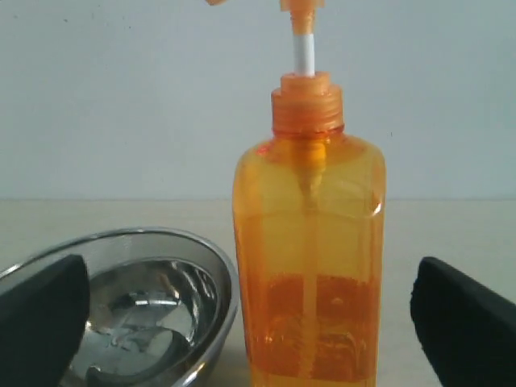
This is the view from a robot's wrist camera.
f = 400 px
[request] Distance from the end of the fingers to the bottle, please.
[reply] Roughly 7.6 cm
